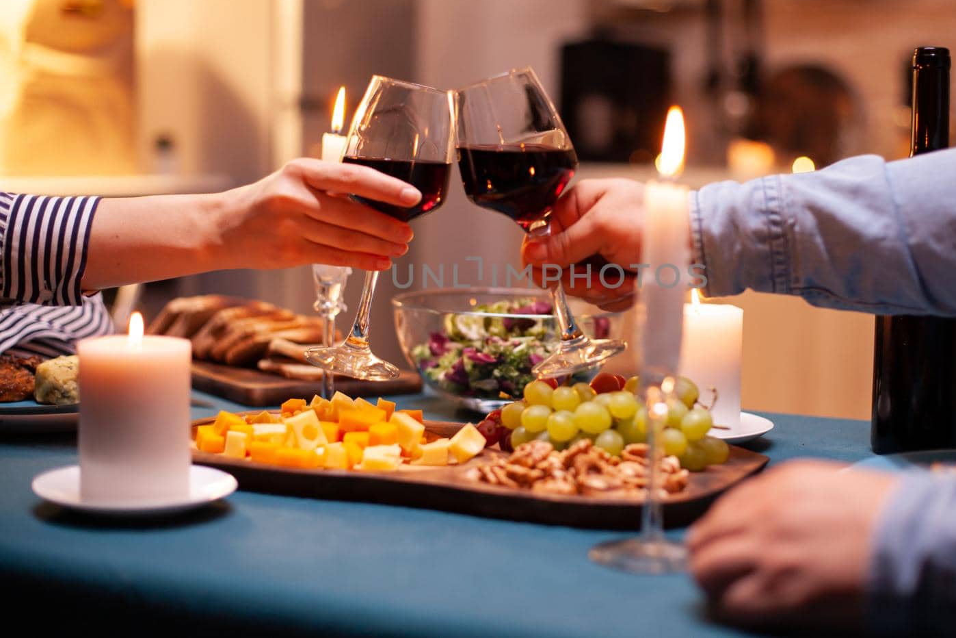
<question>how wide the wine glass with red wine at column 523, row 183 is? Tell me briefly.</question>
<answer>Around 0.3 ft across.</answer>
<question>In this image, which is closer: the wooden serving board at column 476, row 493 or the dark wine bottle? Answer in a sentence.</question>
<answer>The wooden serving board is closer.</answer>
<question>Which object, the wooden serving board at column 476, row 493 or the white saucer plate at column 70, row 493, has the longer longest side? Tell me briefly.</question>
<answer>The wooden serving board, I'd say.</answer>
